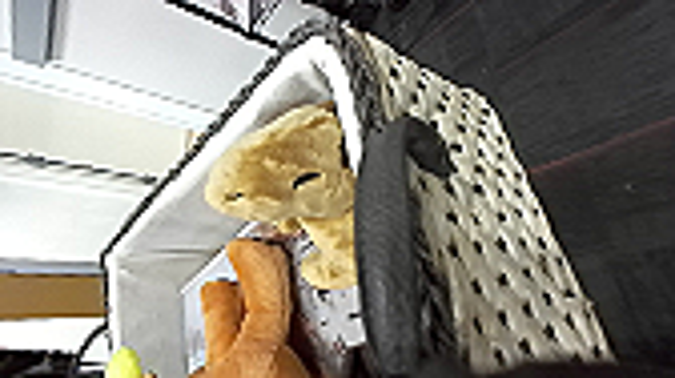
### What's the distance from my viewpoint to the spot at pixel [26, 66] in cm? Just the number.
85.4

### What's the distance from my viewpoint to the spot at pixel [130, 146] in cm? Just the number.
111.8

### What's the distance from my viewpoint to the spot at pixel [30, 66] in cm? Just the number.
85.5

